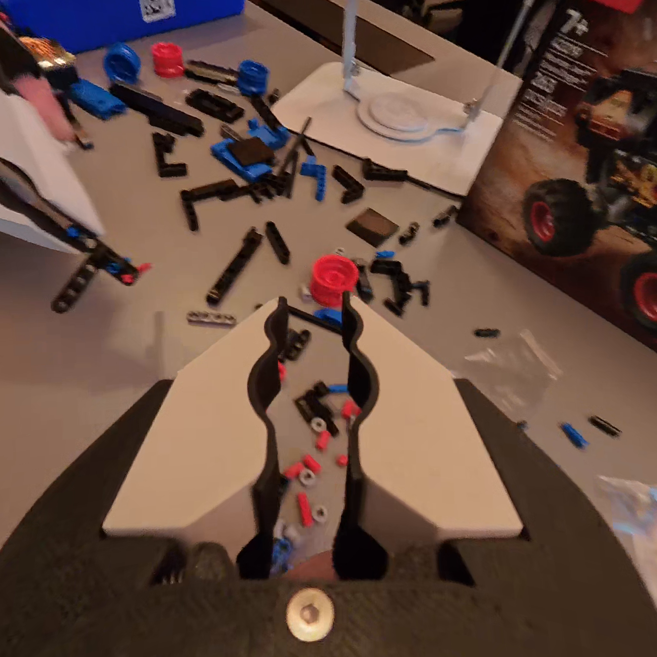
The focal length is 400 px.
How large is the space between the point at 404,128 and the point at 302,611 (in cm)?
42.9

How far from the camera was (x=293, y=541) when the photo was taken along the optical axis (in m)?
0.18

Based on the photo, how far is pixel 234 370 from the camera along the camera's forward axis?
9.5 cm

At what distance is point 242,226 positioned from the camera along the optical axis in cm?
30.8

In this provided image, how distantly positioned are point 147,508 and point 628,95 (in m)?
0.29

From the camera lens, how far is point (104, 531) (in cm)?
6.0

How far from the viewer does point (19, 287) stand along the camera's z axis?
24.6 centimetres

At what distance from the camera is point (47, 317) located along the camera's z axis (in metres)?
0.24

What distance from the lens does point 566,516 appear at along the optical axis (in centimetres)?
6.6

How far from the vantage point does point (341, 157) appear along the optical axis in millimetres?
379

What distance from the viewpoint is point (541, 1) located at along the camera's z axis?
2.27 m

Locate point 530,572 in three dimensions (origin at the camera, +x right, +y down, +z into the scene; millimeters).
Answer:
(29, 35, 58)

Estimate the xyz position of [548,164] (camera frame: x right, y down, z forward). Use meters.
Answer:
(0.143, -0.107, 0.271)

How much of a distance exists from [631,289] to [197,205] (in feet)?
1.04

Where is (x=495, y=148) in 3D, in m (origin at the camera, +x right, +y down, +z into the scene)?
(0.116, -0.126, 0.289)

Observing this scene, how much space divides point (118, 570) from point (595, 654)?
6.4 cm

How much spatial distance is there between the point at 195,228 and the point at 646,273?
307 mm
